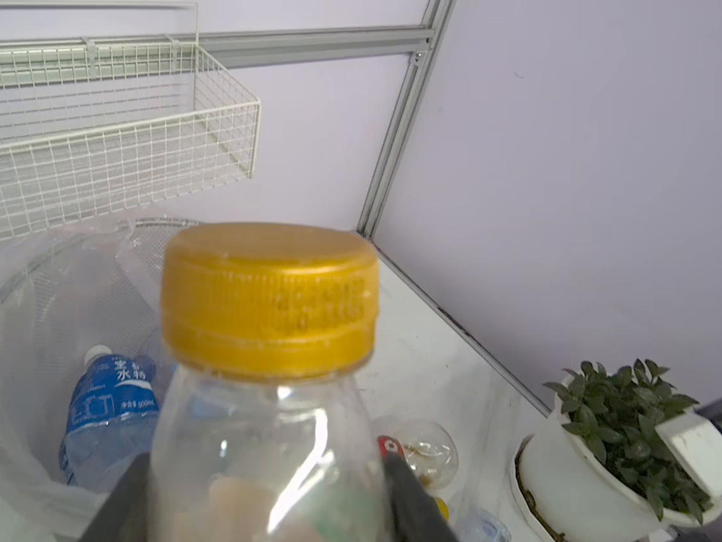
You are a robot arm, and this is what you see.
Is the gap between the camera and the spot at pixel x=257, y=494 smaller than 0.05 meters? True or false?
false
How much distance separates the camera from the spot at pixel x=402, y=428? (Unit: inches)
roughly 26.1 inches
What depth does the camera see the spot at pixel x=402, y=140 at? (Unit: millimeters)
roughly 861 millimeters
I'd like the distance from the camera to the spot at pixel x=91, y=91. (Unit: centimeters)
roughly 42.0 centimeters
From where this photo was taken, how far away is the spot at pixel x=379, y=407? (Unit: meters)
roughly 0.679 meters
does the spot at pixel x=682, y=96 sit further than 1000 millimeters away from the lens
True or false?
false
